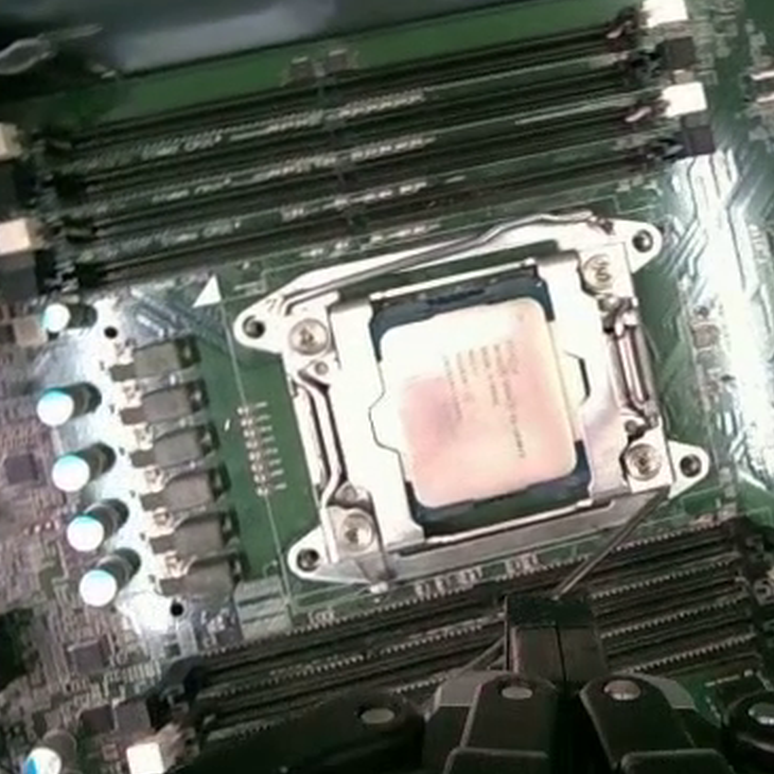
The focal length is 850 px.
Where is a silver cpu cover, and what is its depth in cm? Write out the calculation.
Pixel: (476, 397)
Endpoints: (303, 438), (645, 357)
Apparent size = √((645 - 303)² + (438 - 357)²) = 351 px
True size ≈ 8.2 cm
Depth = focal length · true size / apparent size = 850 · 8.2 / 351 = 19.9 cm
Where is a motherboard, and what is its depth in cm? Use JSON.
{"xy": [255, 363], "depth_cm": 19.6}
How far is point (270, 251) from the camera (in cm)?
19.6
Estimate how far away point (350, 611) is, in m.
0.20
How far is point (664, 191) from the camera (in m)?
0.21
